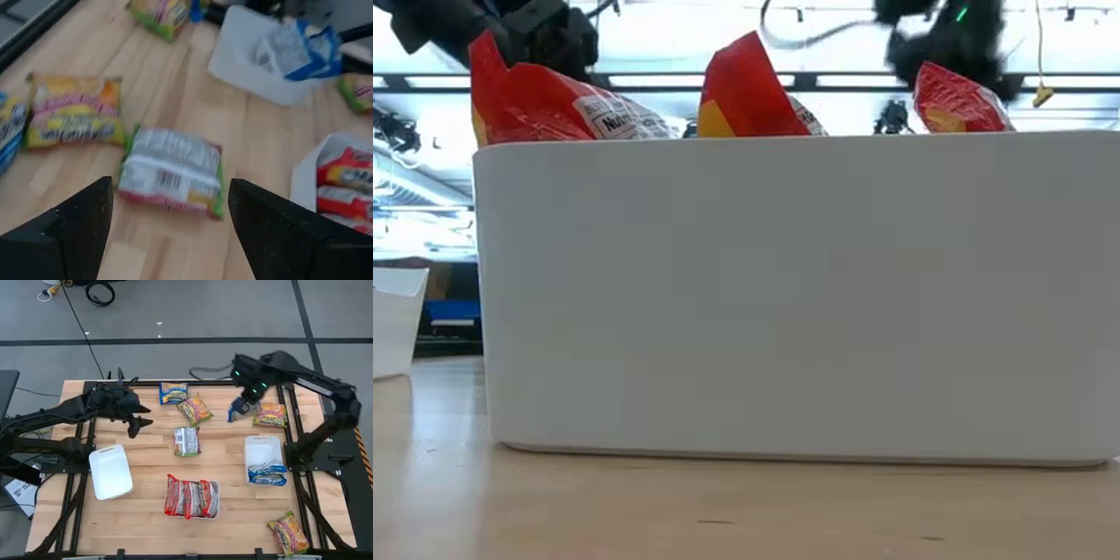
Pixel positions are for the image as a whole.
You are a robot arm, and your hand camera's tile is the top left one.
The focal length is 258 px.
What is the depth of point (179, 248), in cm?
30.5
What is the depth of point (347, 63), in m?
0.623
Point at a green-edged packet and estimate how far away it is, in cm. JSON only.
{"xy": [171, 169], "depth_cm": 30.5}
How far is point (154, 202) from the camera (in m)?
0.302
